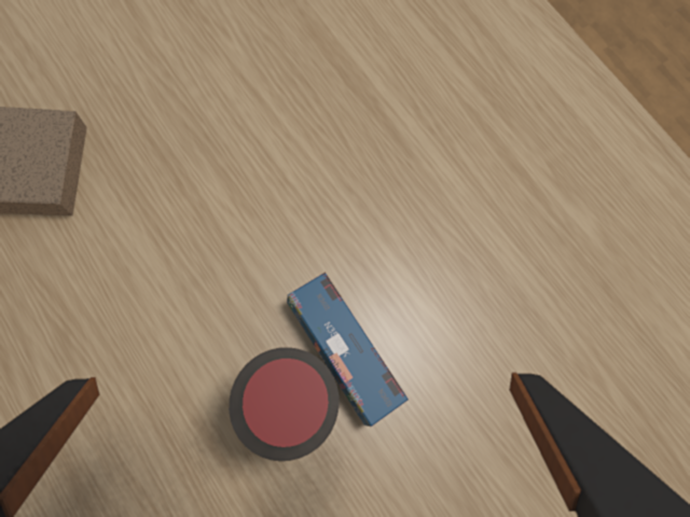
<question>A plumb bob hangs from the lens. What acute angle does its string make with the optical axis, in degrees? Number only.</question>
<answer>19</answer>
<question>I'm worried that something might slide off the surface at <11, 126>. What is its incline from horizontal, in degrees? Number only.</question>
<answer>0</answer>
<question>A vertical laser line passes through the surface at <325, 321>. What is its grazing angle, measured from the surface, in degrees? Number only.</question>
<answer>90</answer>
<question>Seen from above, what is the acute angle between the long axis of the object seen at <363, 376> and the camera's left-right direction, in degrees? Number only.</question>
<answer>57</answer>
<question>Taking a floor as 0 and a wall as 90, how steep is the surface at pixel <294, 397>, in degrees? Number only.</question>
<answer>0</answer>
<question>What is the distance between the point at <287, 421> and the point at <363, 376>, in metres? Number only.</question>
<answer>0.09</answer>
